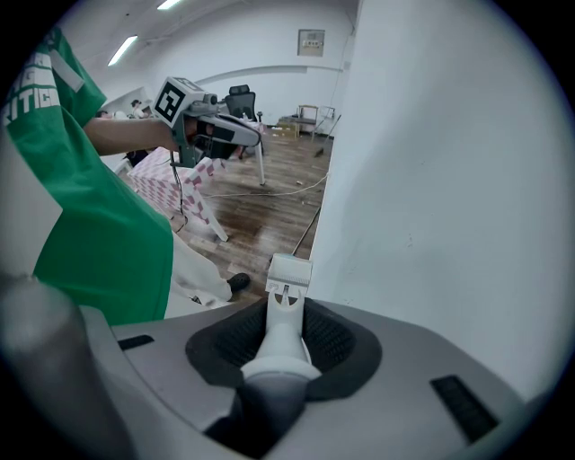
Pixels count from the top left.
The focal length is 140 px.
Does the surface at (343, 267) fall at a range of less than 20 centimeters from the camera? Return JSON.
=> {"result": false}
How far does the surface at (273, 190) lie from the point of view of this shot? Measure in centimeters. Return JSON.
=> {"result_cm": 160.6}
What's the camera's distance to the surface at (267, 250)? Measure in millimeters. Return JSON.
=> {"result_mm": 1206}
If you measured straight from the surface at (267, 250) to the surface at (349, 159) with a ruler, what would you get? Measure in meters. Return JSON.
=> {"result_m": 0.957}
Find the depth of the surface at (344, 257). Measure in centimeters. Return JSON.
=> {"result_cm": 28.6}
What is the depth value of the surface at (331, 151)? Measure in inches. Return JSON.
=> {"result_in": 88.2}
